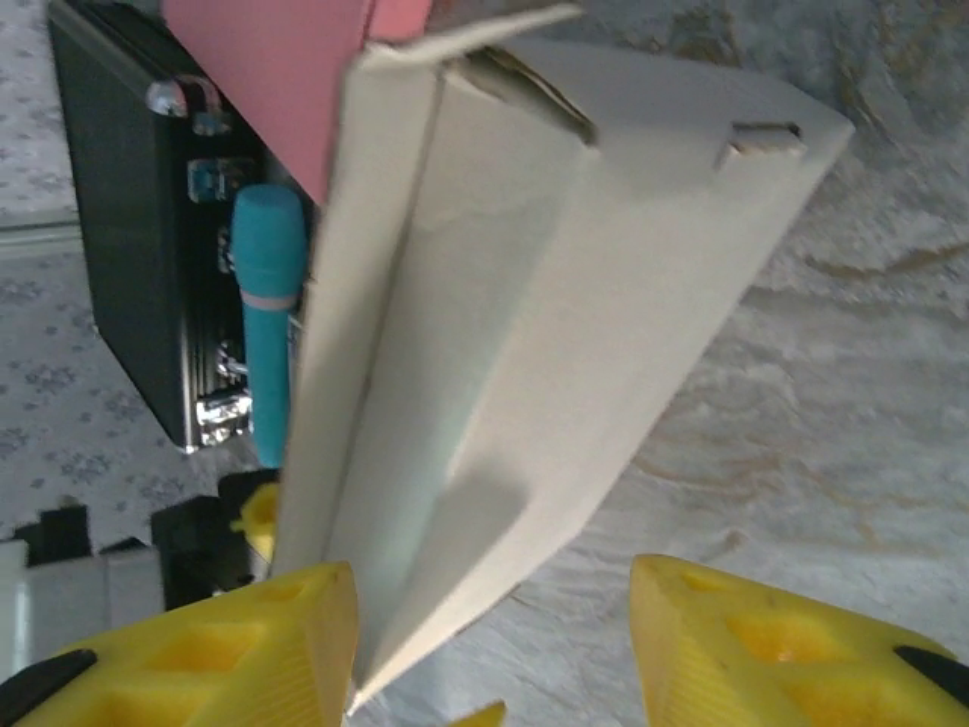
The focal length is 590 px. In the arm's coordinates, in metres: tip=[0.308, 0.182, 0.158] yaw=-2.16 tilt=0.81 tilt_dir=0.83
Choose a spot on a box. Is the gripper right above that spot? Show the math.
Box: at (545, 288)
Going straight down, the gripper lands at: (814, 368)
Offset right in the image ≈ -0.003 m
Offset up in the image ≈ 0.045 m
Image right, in the arm's axes = (cos(yaw), sin(yaw)) = (cos(-2.16), sin(-2.16)) = (-0.556, -0.831)
Image up, in the arm's axes = (-sin(yaw), cos(yaw)) = (0.831, -0.556)
Move = offset right × image right + offset up × image up = -0.003 × (-0.556, -0.831) + 0.045 × (0.831, -0.556) = (0.039, -0.023) m
Target = tip + move = (0.308, 0.182) + (0.039, -0.023) = (0.347, 0.159) m
Distance to move = √(0.039² + (-0.023)²) = 0.045 m
Lined up (within 0.02 m)? 0.045 ≥ 0.02, so no
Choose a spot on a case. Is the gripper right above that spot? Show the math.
Case: at (137, 227)
Going straight down, the gripper lands at: (814, 368)
Offset right in the image ≈ -0.412 m
Offset up in the image ≈ 0.024 m
Image right, in the arm's axes = (cos(yaw), sin(yaw)) = (cos(-2.16), sin(-2.16)) = (-0.556, -0.831)
Image up, in the arm's axes = (-sin(yaw), cos(yaw)) = (0.831, -0.556)
Move = offset right × image right + offset up × image up = -0.412 × (-0.556, -0.831) + 0.024 × (0.831, -0.556) = (0.249, 0.329) m
Target = tip + move = (0.308, 0.182) + (0.249, 0.329) = (0.557, 0.511) m
Distance to move = √(0.249² + 0.329²) = 0.413 m
Lined up (within 0.02 m)? 0.413 ≥ 0.02, so no
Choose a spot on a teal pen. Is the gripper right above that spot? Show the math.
Teal pen: at (267, 303)
Going straight down, the gripper lands at: (814, 368)
Offset right in the image ≈ -0.305 m
Offset up in the image ≈ -0.020 m, after correcting for the viewing angle (in raw pixels, the point is above the landing spot)
Image right, in the arm's axes = (cos(yaw), sin(yaw)) = (cos(-2.16), sin(-2.16)) = (-0.556, -0.831)
Image up, in the arm's axes = (-sin(yaw), cos(yaw)) = (0.831, -0.556)
Move = offset right × image right + offset up × image up = -0.305 × (-0.556, -0.831) + (-0.020) × (0.831, -0.556) = (0.153, 0.265) m
Target = tip + move = (0.308, 0.182) + (0.153, 0.265) = (0.461, 0.447) m
Distance to move = √(0.153² + 0.265²) = 0.306 m
Lined up (within 0.02 m)? 0.306 ≥ 0.02, so no
